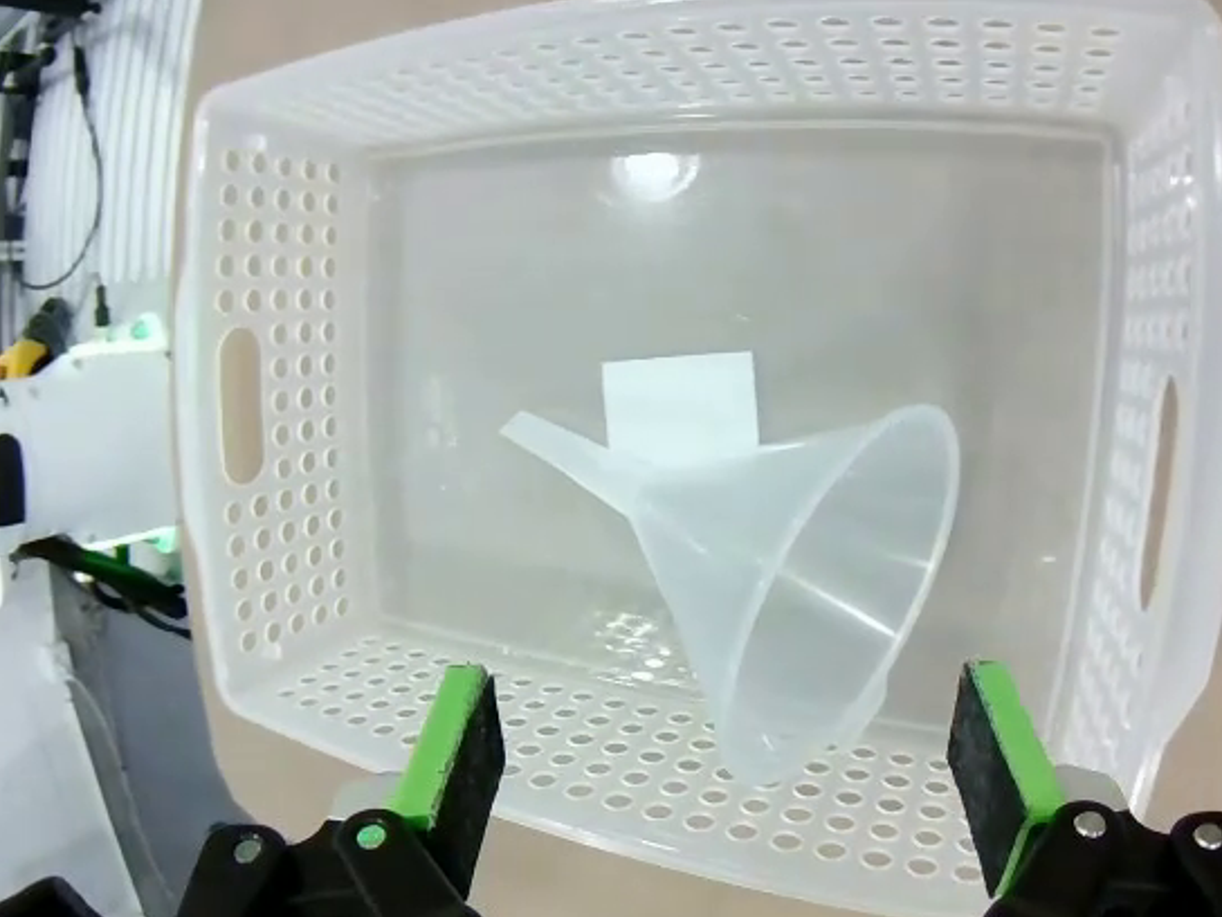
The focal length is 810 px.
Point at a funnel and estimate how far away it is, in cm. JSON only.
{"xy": [794, 554], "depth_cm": 25.0}
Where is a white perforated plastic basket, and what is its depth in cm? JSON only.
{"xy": [944, 189], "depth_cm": 21.6}
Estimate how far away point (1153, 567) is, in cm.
20.9
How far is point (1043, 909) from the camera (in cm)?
7.5
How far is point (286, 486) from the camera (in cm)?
26.9
